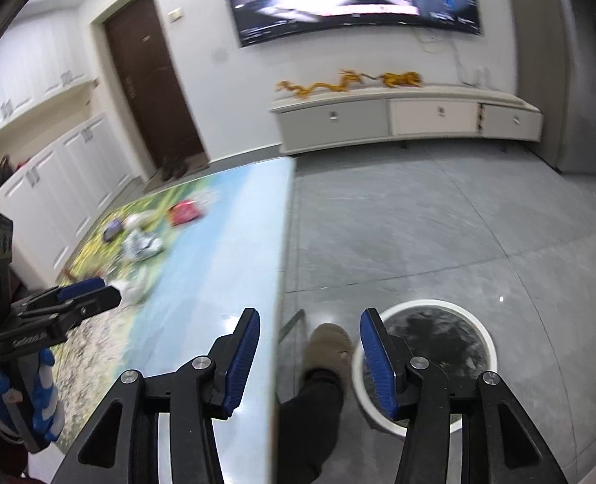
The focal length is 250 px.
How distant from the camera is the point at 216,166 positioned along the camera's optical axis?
178.6cm

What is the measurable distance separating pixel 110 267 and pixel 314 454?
18.08 inches

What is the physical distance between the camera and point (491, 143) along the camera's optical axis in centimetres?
132.5

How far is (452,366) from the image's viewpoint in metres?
0.366

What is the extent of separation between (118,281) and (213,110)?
1.577 m

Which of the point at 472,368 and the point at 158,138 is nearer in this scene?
the point at 472,368

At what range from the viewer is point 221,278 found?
28.8cm

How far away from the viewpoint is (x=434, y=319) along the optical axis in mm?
383

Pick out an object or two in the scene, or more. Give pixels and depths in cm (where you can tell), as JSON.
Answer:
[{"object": "white bin", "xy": [427, 351]}, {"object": "long white TV cabinet", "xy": [406, 115], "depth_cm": 118.8}, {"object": "dark door", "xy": [149, 82], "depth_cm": 178.7}, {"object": "red wrapper", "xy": [184, 213], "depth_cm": 39.0}, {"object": "brown slipper", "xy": [327, 347], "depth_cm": 58.9}]

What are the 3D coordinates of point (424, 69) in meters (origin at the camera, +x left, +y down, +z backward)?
(-0.797, -1.125, -1.189)

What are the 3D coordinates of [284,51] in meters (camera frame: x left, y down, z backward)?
(0.096, -1.159, -1.211)

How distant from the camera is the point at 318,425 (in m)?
0.302

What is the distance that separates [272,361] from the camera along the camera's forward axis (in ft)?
0.651

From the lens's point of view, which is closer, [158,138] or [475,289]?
[475,289]

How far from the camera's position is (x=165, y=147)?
228.2 centimetres

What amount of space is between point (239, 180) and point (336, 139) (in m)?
1.026

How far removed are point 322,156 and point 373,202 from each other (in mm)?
615

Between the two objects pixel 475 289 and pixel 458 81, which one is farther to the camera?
pixel 458 81
